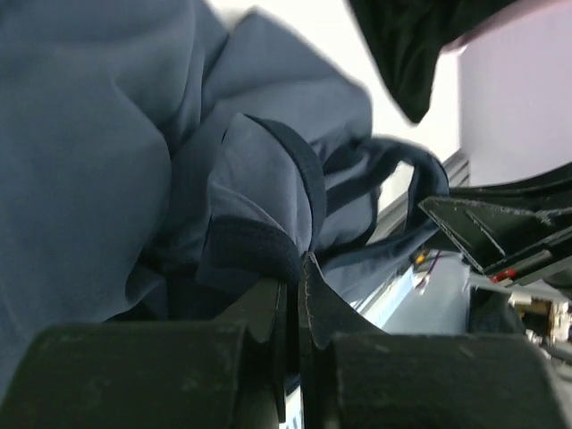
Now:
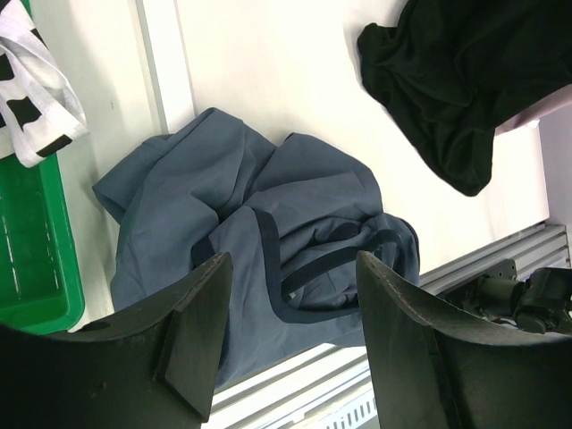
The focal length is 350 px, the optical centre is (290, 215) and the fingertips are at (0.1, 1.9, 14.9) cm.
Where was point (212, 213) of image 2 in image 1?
[157, 134]
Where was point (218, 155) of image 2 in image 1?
[149, 21]
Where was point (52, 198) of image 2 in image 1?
out of view
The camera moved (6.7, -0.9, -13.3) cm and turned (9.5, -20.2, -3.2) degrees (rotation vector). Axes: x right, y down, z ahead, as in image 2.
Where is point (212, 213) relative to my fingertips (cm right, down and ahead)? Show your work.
Same point in image 1: (157, 134)
Lens distortion: small
With the camera's turn undone = (157, 134) rotated by (-9.5, 20.2, 3.2) degrees = (291, 194)
Shift in x = 291 - 212 = 79 px
Pixels from centre = 291 - 290 = 1 px
Depth = (focal length · move right - pixels from centre · move ahead) / shift = (350 · 6.7 - 1 · (-13.3)) / 79 = (2345 - (-13.3)) / 79 = 2358.3 / 79 = 29.9 cm
Right of the camera = (x - centre x) · depth / focal length = (212 - 290) · 29.9 / 350 = -6.7 cm
Down from the camera = (y - centre y) · depth / focal length = (213 - 215) · 29.9 / 350 = -0.2 cm
From the fingertips = (right, down, depth) - fingertips = (-6.7, -0.2, 29.9) - (0.1, 1.9, 14.9) = (-6.8, -2.1, 15.0) cm
Between the fingers? no
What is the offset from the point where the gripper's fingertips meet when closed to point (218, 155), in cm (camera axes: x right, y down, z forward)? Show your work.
Same point in image 1: (149, 21)
Lens distortion: small
With the camera's turn undone = (149, 21) rotated by (-9.5, 20.2, 3.2) degrees = (292, 98)
Shift in x = 292 - 218 = 74 px
Pixels from centre = 292 - 290 = 2 px
Depth = (focal length · move right - pixels from centre · move ahead) / shift = (350 · 6.7 - 2 · (-13.3)) / 74 = (2345 - (-26.6)) / 74 = 2371.6 / 74 = 32.0 cm
Right of the camera = (x - centre x) · depth / focal length = (218 - 290) · 32.0 / 350 = -6.6 cm
Down from the camera = (y - centre y) · depth / focal length = (155 - 215) · 32.0 / 350 = -5.5 cm
From the fingertips = (right, down, depth) - fingertips = (-6.6, -5.5, 32.0) - (0.1, 1.9, 14.9) = (-6.7, -7.4, 17.1) cm
Between the fingers? no
